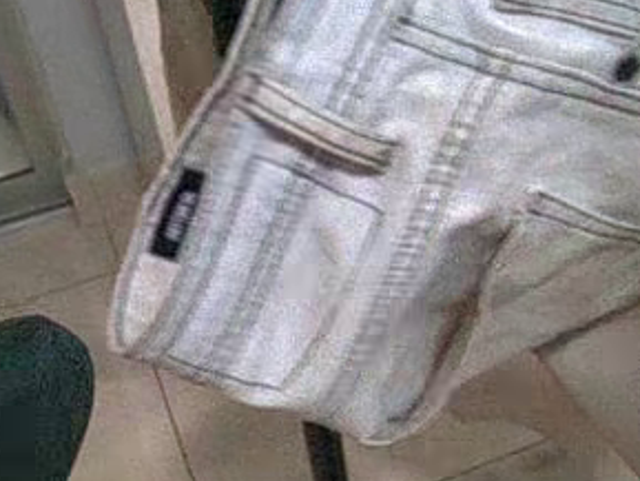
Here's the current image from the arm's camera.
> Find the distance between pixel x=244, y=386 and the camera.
26.2 centimeters.
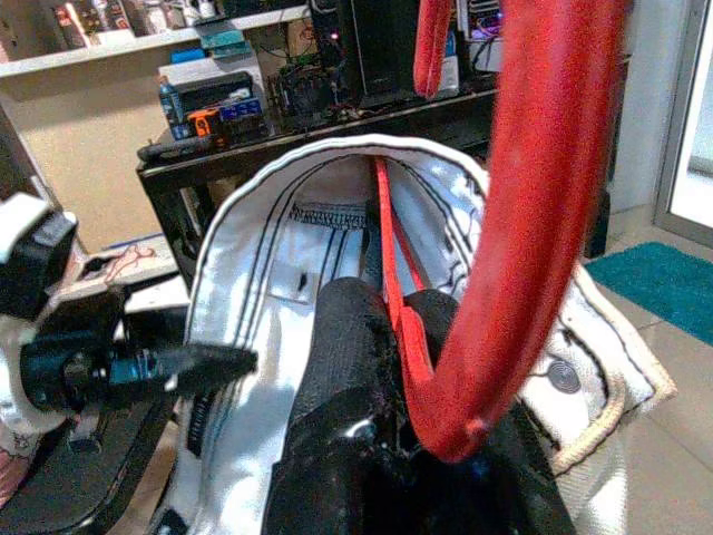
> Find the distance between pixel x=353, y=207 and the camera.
17.3 centimeters.
